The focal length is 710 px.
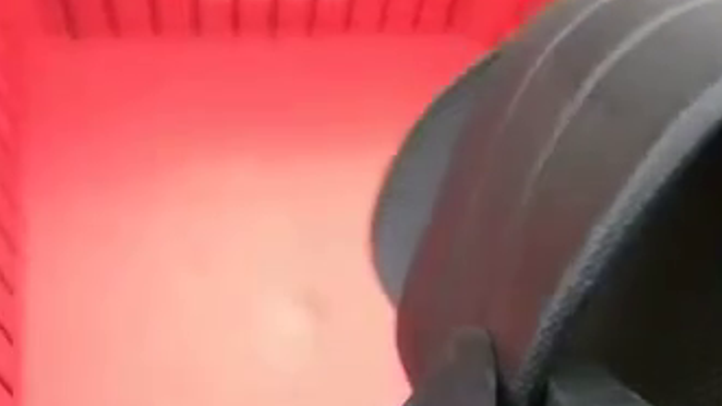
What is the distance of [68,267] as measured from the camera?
50.2 centimetres

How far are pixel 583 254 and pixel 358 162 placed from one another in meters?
0.489

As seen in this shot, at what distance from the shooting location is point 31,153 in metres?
0.544

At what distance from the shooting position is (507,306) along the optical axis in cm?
10.0

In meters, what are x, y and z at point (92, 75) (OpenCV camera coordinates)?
(-0.209, -0.100, 0.586)

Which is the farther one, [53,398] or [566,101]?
[53,398]

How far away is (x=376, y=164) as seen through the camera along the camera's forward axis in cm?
57.4

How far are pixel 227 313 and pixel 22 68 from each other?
248 mm

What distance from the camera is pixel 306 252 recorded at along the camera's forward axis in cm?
52.7

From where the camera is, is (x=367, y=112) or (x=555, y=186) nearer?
(x=555, y=186)

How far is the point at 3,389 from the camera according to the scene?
431 millimetres

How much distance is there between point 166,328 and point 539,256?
42.4 centimetres

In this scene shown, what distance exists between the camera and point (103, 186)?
53.6cm

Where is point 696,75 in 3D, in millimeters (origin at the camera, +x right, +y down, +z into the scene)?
(43, -16, 86)

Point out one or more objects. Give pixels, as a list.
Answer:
- ribbed band [546, 308]

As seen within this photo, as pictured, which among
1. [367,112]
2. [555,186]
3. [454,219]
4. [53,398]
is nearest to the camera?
[555,186]

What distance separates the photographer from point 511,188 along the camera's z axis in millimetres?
115
